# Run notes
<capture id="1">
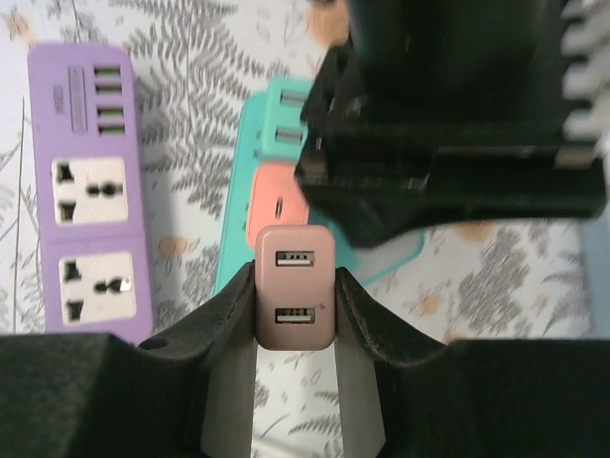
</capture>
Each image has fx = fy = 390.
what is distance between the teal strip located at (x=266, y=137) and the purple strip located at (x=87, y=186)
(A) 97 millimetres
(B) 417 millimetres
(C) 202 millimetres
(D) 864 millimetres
(A) 97 millimetres
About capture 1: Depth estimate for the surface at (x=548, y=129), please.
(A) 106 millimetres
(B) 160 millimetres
(A) 106 millimetres
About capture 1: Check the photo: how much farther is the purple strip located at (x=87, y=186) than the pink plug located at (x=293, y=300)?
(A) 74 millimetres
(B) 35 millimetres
(A) 74 millimetres
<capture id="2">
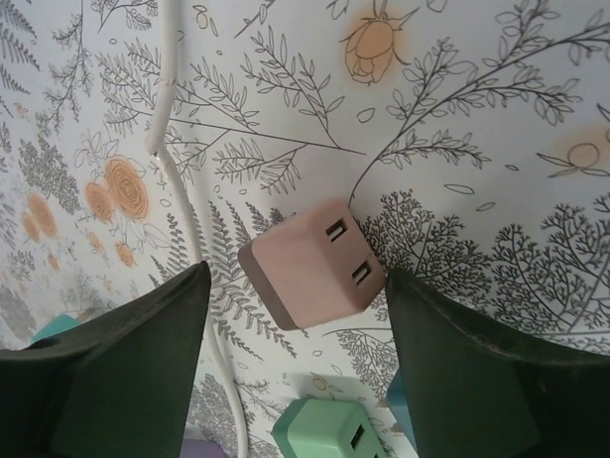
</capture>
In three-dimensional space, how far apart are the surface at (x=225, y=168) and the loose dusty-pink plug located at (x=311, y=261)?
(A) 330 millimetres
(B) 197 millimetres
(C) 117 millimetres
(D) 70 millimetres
(D) 70 millimetres
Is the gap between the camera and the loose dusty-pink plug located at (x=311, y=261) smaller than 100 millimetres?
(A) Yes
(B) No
(B) No
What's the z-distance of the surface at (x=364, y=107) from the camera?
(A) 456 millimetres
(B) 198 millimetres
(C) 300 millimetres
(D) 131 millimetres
(D) 131 millimetres
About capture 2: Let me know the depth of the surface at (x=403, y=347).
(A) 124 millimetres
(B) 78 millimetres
(A) 124 millimetres
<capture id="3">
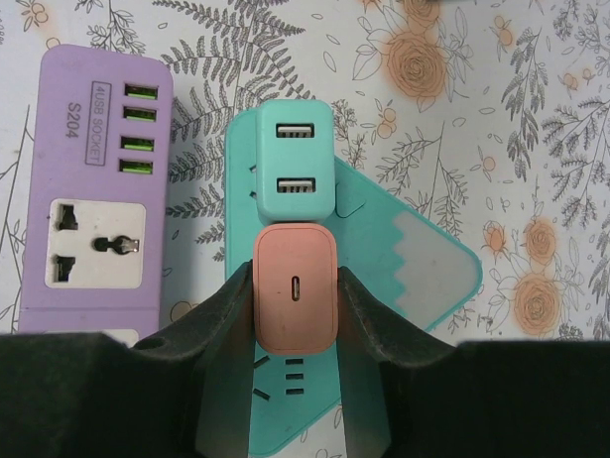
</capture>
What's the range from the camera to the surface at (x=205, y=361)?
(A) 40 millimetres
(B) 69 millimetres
(B) 69 millimetres
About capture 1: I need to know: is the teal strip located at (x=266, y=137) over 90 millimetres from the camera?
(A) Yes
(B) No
(A) Yes
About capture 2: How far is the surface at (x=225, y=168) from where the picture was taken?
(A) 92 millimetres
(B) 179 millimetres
(B) 179 millimetres
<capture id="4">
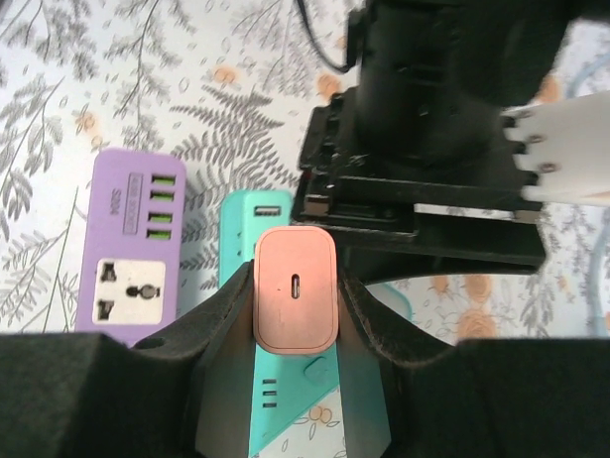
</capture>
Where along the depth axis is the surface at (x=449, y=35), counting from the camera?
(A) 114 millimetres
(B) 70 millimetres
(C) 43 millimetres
(A) 114 millimetres
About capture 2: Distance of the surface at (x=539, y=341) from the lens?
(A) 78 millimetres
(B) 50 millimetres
(A) 78 millimetres
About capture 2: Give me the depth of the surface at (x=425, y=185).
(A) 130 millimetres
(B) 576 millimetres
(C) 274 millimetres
(A) 130 millimetres
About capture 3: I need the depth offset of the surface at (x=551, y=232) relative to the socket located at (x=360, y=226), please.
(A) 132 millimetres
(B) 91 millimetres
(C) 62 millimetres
(B) 91 millimetres
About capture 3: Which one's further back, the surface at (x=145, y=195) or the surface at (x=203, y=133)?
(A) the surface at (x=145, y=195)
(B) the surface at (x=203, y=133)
(B) the surface at (x=203, y=133)
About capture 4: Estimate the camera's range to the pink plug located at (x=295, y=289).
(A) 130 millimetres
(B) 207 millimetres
(A) 130 millimetres
